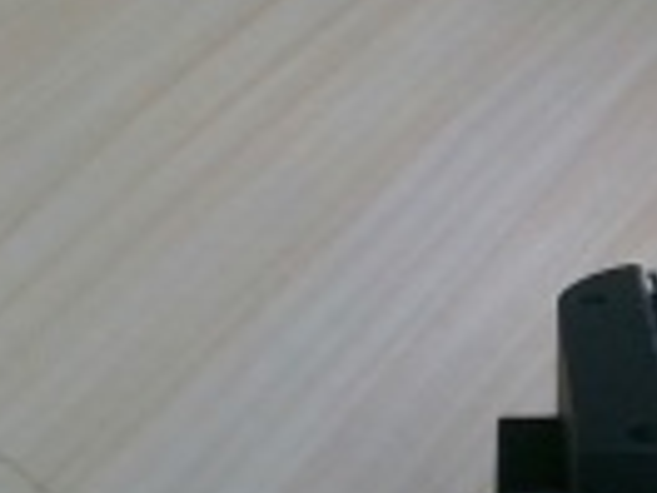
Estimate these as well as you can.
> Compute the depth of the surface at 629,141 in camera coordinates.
roughly 23 cm
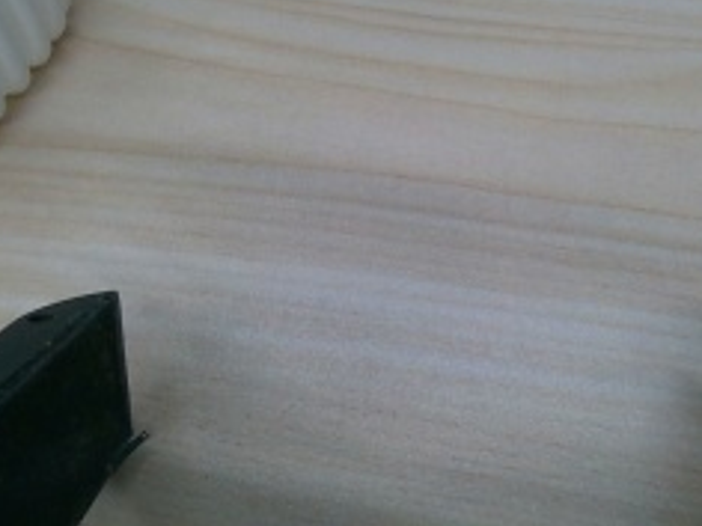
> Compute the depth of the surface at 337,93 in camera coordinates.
roughly 16 cm
